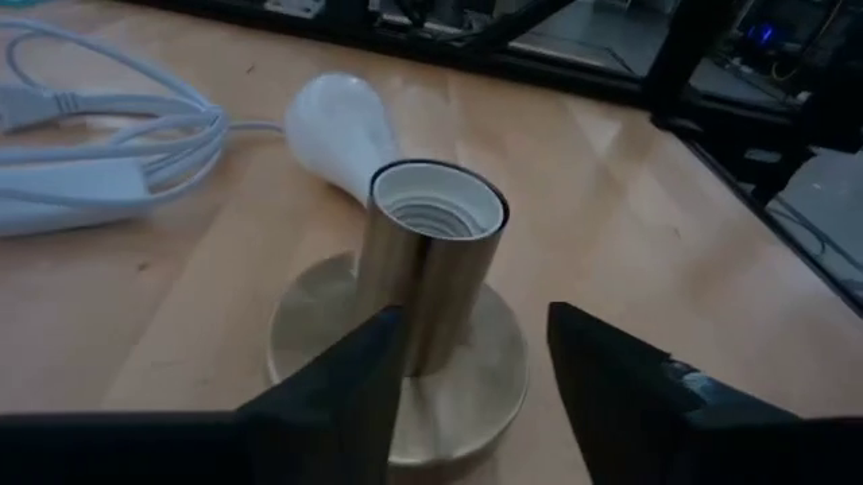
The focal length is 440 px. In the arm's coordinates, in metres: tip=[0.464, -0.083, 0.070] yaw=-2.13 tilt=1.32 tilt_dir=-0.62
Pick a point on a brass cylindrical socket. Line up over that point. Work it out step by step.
Brass cylindrical socket: pixel (438, 210)
Where the gripper would land: (430, 433)
Offset right in the picture ~ -0.011 m
Offset up in the picture ~ 0.039 m
Picture right, in the arm's axes = (cos(yaw), sin(yaw)) = (cos(-2.13), sin(-2.13)) = (-0.531, -0.848)
Picture up, in the arm's axes = (-sin(yaw), cos(yaw)) = (0.848, -0.531)
Move = offset right * picture right + offset up * picture up = -0.011 * (-0.531, -0.848) + 0.039 * (0.848, -0.531) = (0.039, -0.011) m
Target = tip + move = (0.464, -0.083) + (0.039, -0.011) = (0.503, -0.094) m
Distance to move = sqrt(0.039**2 + (-0.011)**2) = 0.041 m
Lined up before moving (within 0.02 m)? 0.041 >= 0.02, so no
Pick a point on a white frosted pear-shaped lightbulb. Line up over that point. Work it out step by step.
White frosted pear-shaped lightbulb: pixel (340, 136)
Where the gripper would land: (430, 433)
Offset right in the picture ~ -0.056 m
Offset up in the picture ~ 0.137 m
Picture right, in the arm's axes = (cos(yaw), sin(yaw)) = (cos(-2.13), sin(-2.13)) = (-0.531, -0.848)
Picture up, in the arm's axes = (-sin(yaw), cos(yaw)) = (0.848, -0.531)
Move = offset right * picture right + offset up * picture up = -0.056 * (-0.531, -0.848) + 0.137 * (0.848, -0.531) = (0.146, -0.025) m
Target = tip + move = (0.464, -0.083) + (0.146, -0.025) = (0.610, -0.108) m
Distance to move = sqrt(0.146**2 + (-0.025)**2) = 0.148 m
Lined up before moving (within 0.02 m)? 0.148 >= 0.02, so no
